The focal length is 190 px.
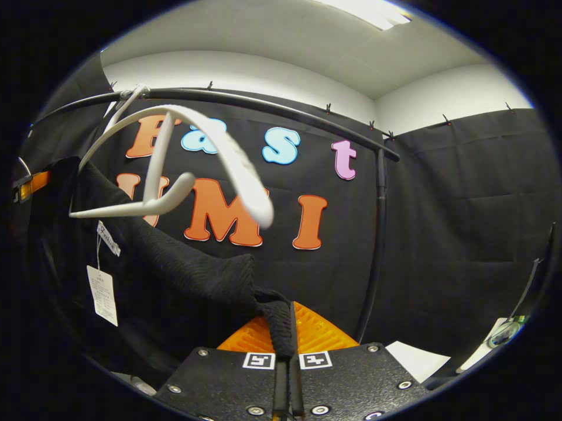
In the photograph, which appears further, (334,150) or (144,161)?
(334,150)

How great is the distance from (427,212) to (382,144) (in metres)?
0.719

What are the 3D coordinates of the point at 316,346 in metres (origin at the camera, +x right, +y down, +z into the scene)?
(0.018, 0.079, 0.071)

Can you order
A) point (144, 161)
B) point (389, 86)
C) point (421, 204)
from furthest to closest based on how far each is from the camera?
point (389, 86)
point (421, 204)
point (144, 161)

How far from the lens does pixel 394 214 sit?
108.2cm

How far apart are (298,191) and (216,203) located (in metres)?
0.431

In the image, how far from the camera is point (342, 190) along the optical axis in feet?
3.500

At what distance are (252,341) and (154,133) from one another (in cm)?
114.3

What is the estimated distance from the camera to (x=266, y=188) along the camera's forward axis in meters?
0.936

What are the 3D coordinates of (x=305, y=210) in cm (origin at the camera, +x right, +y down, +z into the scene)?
(13.3, 0.2, 99.4)

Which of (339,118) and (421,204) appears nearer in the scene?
(421,204)

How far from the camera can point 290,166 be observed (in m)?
0.984

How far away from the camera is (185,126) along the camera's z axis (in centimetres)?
84.5

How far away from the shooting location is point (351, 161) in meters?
1.106

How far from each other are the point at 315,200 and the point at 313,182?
112 mm

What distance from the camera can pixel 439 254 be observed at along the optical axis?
2.445 feet

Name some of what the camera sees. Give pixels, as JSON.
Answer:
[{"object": "garment", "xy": [188, 269]}, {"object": "paper tag", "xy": [102, 293]}]

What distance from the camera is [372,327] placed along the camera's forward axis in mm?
990
